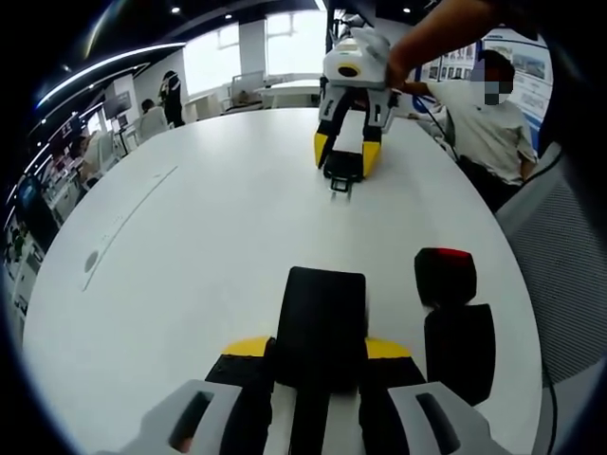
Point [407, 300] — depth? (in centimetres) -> 14
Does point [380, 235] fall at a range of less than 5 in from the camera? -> no
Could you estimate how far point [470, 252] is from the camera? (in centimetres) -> 17
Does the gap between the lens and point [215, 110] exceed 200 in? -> no
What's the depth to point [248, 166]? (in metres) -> 0.28
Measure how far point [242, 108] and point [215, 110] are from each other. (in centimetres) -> 137
